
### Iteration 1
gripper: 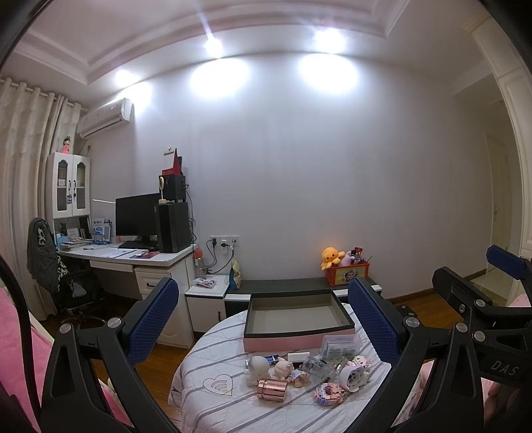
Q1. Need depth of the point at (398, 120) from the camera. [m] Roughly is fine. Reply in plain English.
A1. Close to 1.5 m.

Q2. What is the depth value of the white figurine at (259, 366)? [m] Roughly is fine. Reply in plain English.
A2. Somewhere near 0.3 m.

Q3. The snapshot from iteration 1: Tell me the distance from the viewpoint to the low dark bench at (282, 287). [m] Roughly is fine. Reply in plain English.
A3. About 1.5 m from the camera.

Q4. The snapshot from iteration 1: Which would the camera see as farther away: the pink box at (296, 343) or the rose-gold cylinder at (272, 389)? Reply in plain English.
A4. The pink box is further.


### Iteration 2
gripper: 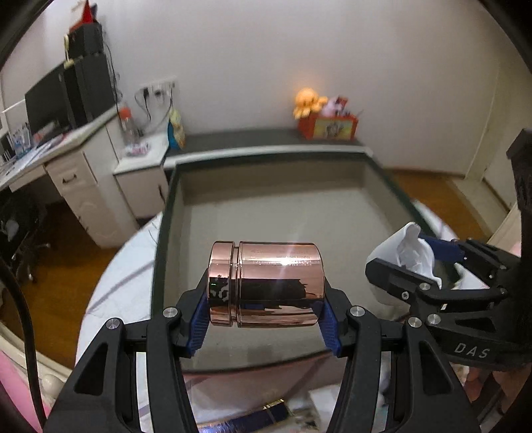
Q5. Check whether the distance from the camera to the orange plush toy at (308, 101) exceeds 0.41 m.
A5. Yes.

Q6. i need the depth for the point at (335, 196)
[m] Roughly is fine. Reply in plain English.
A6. 0.3 m.


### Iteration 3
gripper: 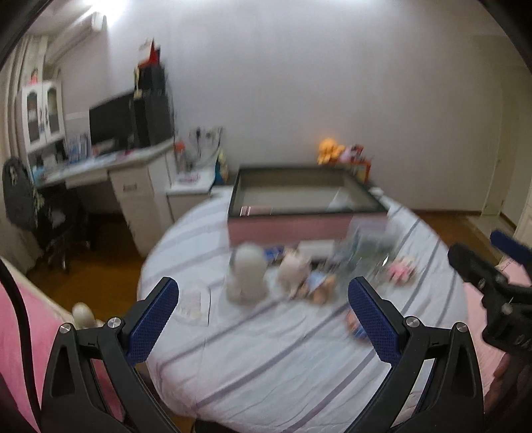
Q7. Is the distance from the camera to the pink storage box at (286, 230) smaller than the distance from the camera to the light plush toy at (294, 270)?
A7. No.


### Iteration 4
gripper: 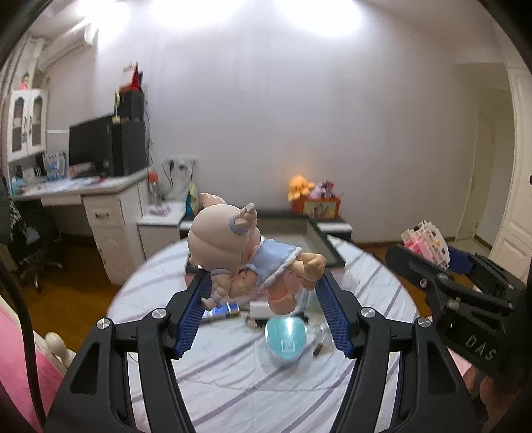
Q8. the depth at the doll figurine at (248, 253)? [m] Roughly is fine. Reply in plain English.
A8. 0.1 m.

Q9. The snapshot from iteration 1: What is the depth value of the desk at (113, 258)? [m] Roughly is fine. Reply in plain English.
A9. Looks like 1.2 m.

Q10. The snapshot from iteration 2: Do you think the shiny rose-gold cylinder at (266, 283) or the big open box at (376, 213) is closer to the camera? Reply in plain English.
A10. The shiny rose-gold cylinder is the nearer one.

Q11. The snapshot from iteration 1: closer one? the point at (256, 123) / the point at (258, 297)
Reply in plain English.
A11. Looks like the point at (258, 297).

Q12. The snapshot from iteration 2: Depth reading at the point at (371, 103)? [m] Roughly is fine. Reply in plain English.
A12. 1.1 m or so.

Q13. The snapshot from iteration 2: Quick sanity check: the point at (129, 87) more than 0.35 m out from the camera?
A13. Yes.

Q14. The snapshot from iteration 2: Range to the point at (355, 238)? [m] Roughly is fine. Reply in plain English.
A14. I'd estimate 0.2 m.

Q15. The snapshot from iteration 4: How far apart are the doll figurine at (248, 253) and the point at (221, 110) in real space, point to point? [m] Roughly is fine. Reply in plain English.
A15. roughly 1.4 m

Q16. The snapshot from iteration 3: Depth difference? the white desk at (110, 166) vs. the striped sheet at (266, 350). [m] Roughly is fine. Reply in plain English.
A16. 0.8 m more distance.

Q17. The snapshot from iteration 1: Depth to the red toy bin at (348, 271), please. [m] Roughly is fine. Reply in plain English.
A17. About 1.4 m from the camera.

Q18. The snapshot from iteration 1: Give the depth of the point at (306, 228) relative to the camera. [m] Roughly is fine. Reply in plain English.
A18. 1.6 m, roughly.

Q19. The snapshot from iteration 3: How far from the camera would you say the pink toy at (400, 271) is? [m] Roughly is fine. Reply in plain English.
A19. Its depth is about 0.2 m.

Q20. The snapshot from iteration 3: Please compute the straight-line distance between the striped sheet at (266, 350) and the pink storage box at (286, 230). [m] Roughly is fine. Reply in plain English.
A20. Estimated: 0.2 m.

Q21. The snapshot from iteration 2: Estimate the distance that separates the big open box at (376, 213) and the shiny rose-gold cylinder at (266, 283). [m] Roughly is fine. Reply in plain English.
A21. Somewhere around 0.2 m.

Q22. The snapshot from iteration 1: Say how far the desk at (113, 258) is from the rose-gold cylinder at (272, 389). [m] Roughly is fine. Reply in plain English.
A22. Best guess: 1.4 m.

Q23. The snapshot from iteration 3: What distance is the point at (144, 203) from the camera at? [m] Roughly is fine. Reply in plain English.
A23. Around 1.1 m.

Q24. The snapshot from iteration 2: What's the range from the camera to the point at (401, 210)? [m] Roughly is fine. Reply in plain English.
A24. Looks like 0.2 m.

